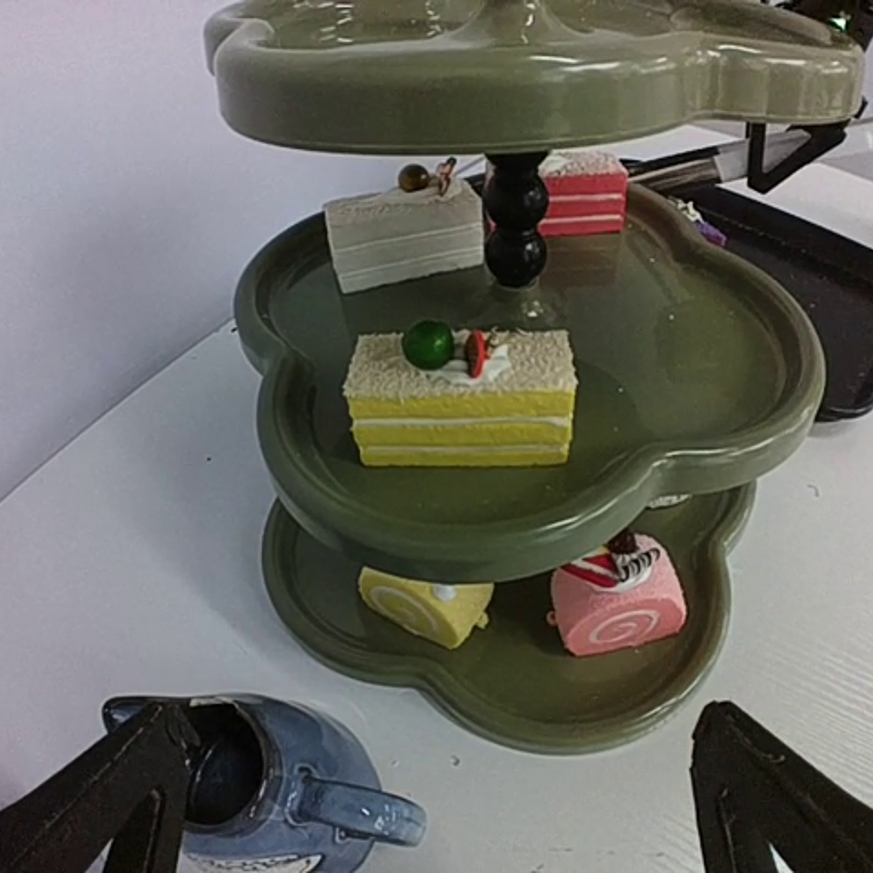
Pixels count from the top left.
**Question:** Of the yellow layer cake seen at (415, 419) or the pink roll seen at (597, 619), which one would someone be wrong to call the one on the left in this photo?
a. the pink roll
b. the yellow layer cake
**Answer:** a.

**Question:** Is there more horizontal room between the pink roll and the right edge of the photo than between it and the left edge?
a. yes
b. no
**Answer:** b.

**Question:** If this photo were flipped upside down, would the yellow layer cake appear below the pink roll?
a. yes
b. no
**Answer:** a.

